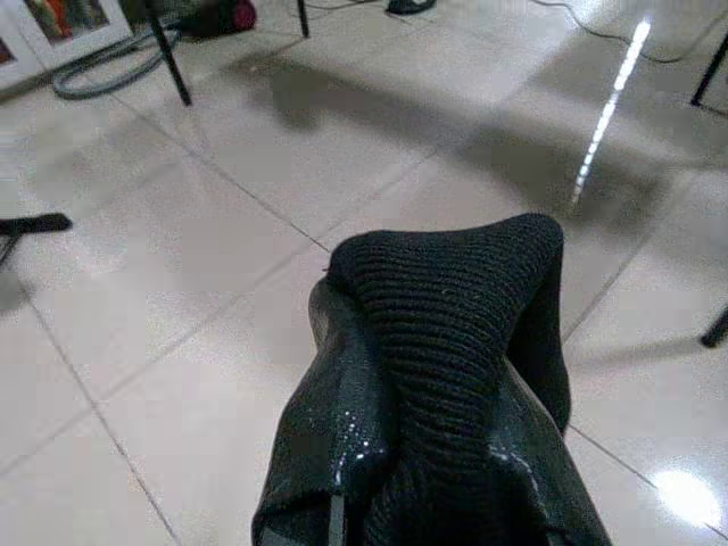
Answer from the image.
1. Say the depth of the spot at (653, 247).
Approximately 38.1 inches.
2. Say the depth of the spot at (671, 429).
Approximately 29.2 inches.
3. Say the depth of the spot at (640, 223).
Approximately 39.8 inches.
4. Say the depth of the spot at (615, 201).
Approximately 41.8 inches.
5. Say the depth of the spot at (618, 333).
Approximately 33.7 inches.
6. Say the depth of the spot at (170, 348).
Approximately 36.9 inches.
